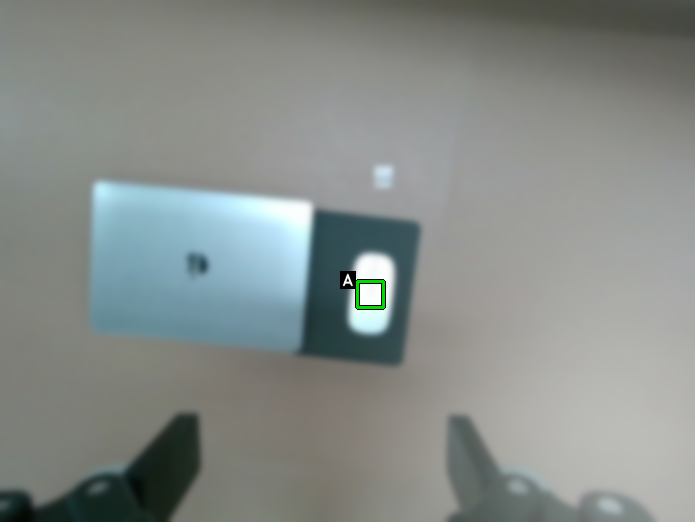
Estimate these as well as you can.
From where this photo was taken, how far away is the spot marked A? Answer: 59.3 cm
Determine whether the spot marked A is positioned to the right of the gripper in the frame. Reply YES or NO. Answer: YES
